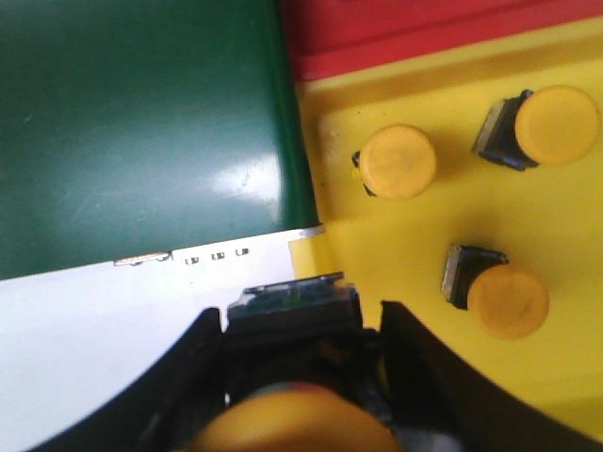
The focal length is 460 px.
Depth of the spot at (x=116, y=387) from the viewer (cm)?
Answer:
33.0 cm.
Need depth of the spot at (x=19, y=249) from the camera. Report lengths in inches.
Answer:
9.9 in.
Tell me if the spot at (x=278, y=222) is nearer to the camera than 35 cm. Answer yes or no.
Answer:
Yes.
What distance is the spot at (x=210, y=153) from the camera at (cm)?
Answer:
24.0 cm.
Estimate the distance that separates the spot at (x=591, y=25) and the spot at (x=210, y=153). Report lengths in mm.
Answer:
219 mm.
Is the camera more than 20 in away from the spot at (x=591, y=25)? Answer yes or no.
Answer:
No.
